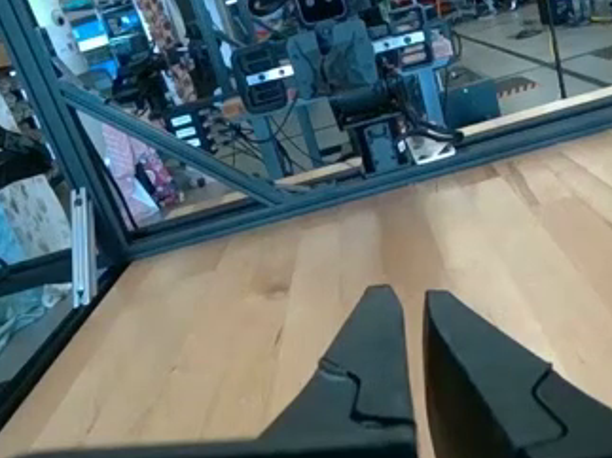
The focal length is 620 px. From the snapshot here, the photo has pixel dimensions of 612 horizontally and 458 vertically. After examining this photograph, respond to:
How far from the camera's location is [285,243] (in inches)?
27.24

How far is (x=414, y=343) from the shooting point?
0.271ft

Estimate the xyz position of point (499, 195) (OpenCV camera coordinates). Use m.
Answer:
(0.201, -0.034, 0.621)

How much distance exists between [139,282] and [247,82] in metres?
0.276

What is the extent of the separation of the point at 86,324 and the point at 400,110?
1.389 ft

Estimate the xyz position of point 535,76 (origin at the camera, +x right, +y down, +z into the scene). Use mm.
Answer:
(1465, -973, 3786)

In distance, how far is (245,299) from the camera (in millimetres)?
589

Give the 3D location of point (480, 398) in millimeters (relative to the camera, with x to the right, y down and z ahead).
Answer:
(20, 20, 70)

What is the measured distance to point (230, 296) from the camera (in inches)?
24.04

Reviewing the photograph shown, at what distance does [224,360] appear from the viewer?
500 mm

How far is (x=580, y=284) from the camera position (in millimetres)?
428

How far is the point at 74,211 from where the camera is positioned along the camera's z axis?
774mm

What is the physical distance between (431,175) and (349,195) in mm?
103

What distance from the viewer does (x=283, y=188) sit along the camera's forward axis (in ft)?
2.596

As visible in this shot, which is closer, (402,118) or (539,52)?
(402,118)

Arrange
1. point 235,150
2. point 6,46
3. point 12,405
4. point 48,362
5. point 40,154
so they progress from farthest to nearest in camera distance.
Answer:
point 235,150 → point 40,154 → point 6,46 → point 48,362 → point 12,405

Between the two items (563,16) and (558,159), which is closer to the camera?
(558,159)

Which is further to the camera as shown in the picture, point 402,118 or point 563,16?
point 563,16

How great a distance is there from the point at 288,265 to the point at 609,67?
361.5 centimetres

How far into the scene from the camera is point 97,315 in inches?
26.79

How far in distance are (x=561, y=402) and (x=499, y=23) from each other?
5.085 metres

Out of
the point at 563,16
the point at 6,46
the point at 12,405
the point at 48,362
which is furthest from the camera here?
the point at 563,16

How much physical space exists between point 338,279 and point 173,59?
6.565 feet
